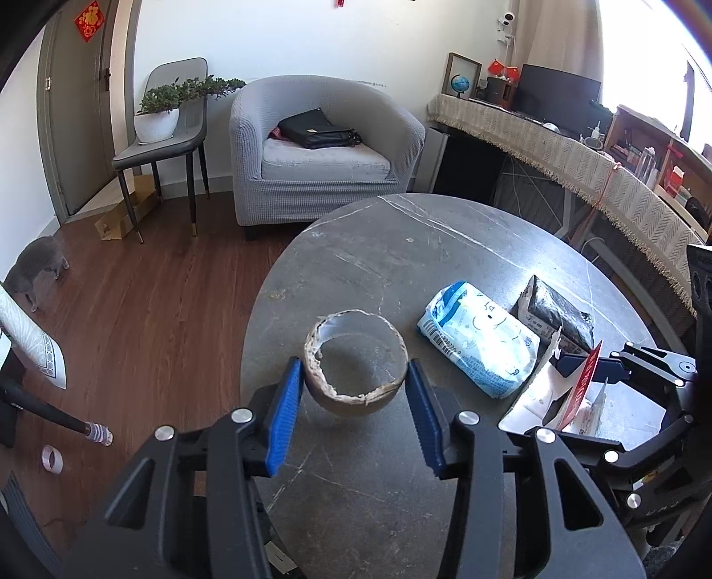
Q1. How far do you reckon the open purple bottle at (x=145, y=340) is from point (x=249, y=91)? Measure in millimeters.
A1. Open purple bottle not visible

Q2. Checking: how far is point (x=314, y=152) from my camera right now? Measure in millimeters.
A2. 905 millimeters

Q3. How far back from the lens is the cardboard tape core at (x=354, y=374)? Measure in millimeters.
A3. 139 millimeters

